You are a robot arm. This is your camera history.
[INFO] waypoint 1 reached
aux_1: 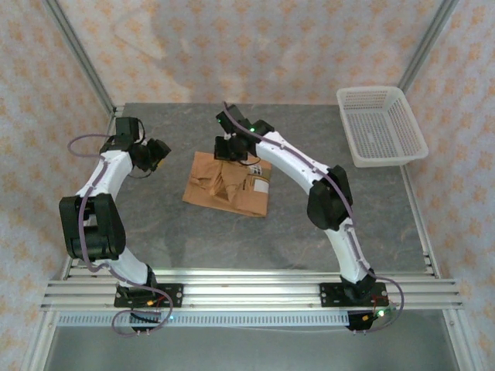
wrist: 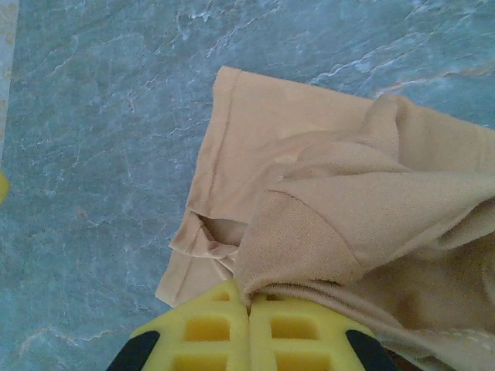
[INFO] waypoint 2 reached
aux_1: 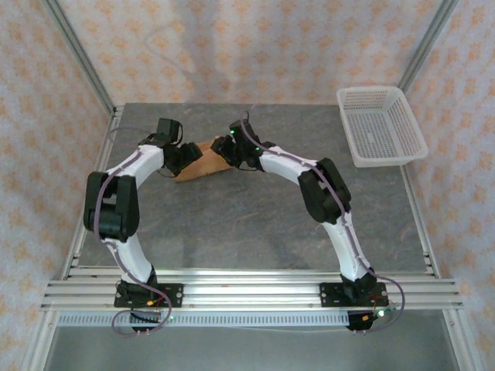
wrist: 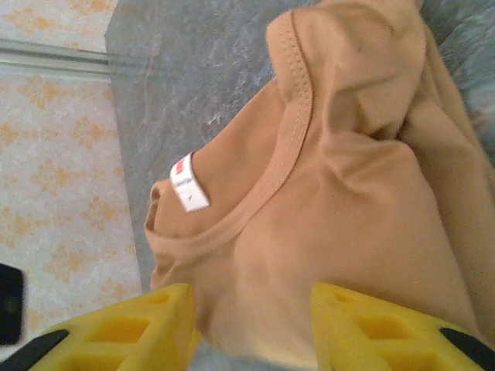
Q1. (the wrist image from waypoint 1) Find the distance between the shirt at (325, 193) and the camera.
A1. 8.4 centimetres

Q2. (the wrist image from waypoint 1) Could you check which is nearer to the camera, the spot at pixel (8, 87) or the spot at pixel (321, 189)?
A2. the spot at pixel (321, 189)

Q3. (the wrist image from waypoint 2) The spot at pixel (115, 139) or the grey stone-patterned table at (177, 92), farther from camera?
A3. the spot at pixel (115, 139)

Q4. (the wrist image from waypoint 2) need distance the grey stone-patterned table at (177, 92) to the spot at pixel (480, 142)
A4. 24.7 centimetres

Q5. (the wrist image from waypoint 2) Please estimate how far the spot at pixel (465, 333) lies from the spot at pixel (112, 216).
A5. 54.7 centimetres

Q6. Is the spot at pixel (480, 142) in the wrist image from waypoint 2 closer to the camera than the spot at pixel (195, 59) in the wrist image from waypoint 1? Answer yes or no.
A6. yes

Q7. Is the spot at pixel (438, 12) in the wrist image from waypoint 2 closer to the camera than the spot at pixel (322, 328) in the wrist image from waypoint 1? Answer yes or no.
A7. no

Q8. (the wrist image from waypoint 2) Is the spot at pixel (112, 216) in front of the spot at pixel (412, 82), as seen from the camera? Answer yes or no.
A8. no

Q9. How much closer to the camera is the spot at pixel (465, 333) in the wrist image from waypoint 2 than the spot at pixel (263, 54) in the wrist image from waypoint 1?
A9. 17.7 centimetres

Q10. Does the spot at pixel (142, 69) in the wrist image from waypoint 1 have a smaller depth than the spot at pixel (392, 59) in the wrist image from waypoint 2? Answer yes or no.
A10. no

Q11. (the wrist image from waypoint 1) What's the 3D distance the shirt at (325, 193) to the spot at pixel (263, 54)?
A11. 18.7 centimetres

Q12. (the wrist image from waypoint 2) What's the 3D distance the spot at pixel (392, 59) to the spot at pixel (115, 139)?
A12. 53.8 centimetres

